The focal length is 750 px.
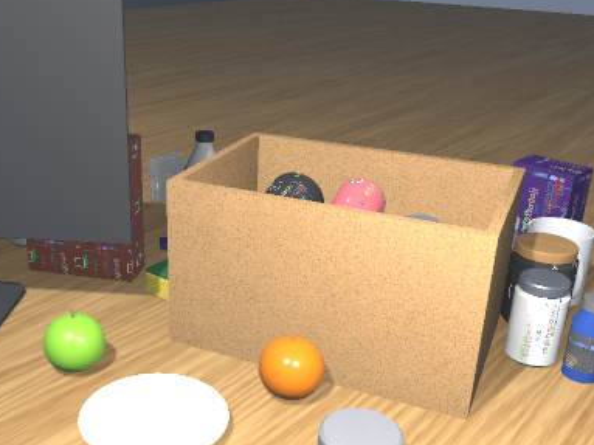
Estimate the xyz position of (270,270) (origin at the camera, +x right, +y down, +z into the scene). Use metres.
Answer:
(-0.031, 0.056, 0.872)

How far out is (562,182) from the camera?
1.18 metres

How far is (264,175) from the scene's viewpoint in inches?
43.92

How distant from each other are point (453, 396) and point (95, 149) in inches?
20.16

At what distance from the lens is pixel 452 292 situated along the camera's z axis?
0.80m

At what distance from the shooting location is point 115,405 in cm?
81.0

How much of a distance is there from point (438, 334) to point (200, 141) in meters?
0.53

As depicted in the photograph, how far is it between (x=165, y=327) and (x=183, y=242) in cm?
15.3

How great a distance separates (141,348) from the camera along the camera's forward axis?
941mm

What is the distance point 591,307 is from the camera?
904mm

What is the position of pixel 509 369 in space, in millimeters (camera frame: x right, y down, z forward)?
(262, 183, 948)

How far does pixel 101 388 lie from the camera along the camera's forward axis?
824 millimetres

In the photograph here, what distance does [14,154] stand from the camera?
2.990 feet

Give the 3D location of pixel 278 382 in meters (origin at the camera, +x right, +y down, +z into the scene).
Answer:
(-0.021, 0.177, 0.823)

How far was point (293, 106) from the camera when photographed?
229.3cm
